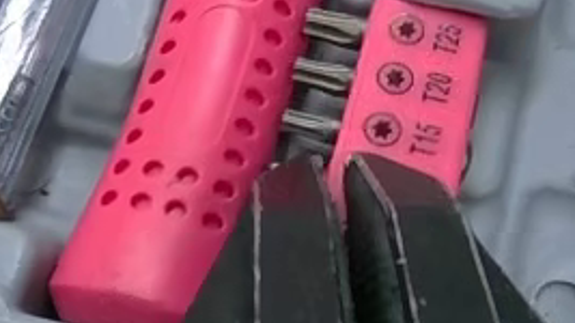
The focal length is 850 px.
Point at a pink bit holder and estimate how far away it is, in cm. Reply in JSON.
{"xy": [412, 93], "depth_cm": 10.7}
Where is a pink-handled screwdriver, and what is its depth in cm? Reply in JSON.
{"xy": [235, 93], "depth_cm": 10.7}
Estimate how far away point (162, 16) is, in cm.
11.6
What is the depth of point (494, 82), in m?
0.12
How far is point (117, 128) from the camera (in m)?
0.12
